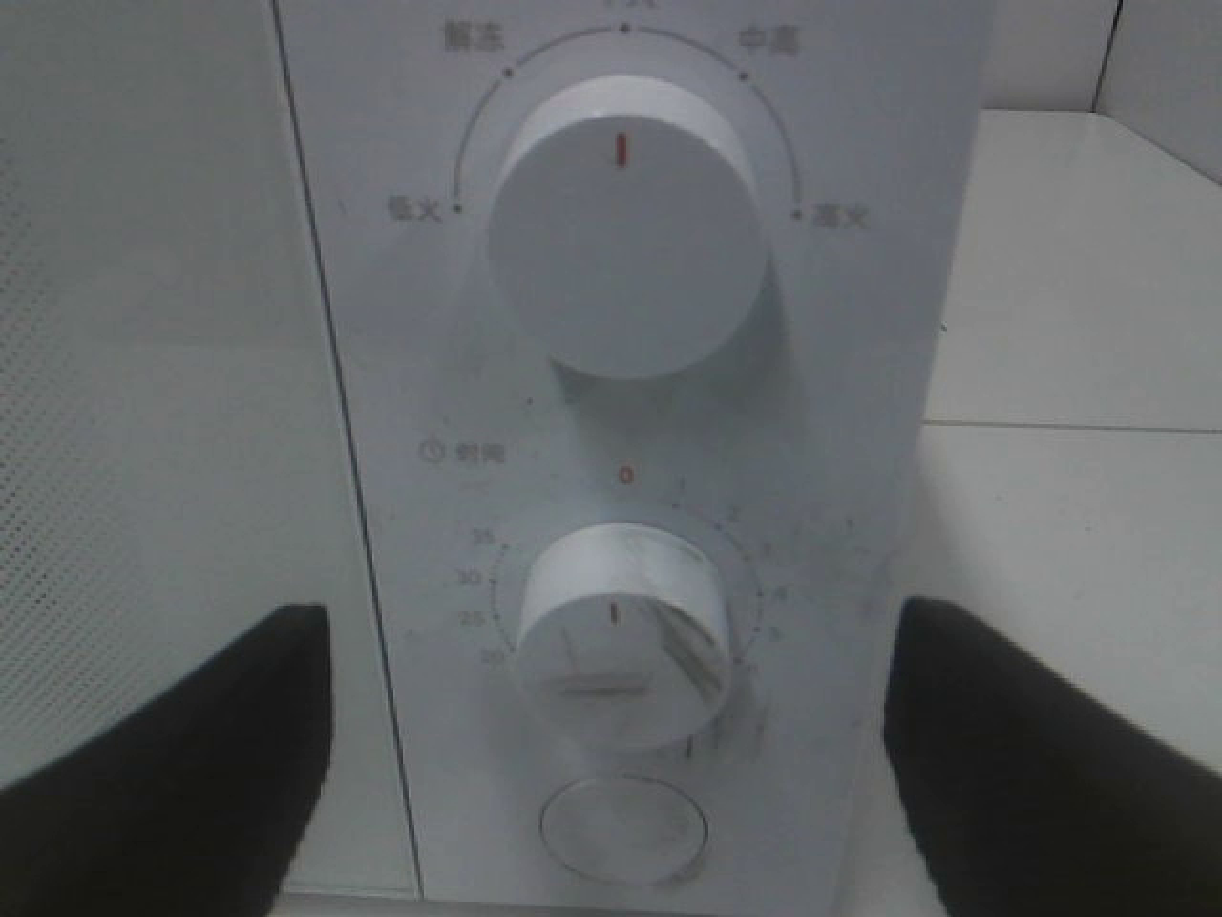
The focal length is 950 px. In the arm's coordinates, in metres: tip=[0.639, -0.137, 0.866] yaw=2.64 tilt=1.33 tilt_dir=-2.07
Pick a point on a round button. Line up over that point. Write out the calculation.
Round button: pixel (625, 230)
Spot straight below the gripper: below the picture
Gap right in the picture ≈ 0.000 m
Gap up in the picture ≈ 0.031 m
Picture right, in the arm's axes = (cos(yaw), sin(yaw)) = (cos(2.64), sin(2.64)) = (-0.877, 0.481)
Picture up, in the arm's axes = (-sin(yaw), cos(yaw)) = (-0.481, -0.877)
Move = gap right × picture right + gap up × picture up = 0.000 × (-0.877, 0.481) + 0.031 × (-0.481, -0.877) = (-0.015, -0.027) m
Goal = tip + move = (0.639, -0.137) + (-0.015, -0.027) = (0.624, -0.164) m
Distance to move = √((-0.015)² + (-0.027)²) = 0.031 m
Already lined up (within 0.02 m)? 0.031 ≥ 0.02, so no
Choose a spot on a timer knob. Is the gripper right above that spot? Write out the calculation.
Timer knob: pixel (621, 660)
Spot straight below the gripper: below the picture
Gap right in the picture ≈ 0.003 m
Gap up in the picture ≈ 0.026 m
Picture right, in the arm's axes = (cos(yaw), sin(yaw)) = (cos(2.64), sin(2.64)) = (-0.877, 0.481)
Picture up, in the arm's axes = (-sin(yaw), cos(yaw)) = (-0.481, -0.877)
Move = gap right × picture right + gap up × picture up = 0.003 × (-0.877, 0.481) + 0.026 × (-0.481, -0.877) = (-0.015, -0.021) m
Goal = tip + move = (0.639, -0.137) + (-0.015, -0.021) = (0.624, -0.158) m
Distance to move = √((-0.015)² + (-0.021)²) = 0.026 m
Lined up (within 0.02 m)? 0.026 ≥ 0.02, so no
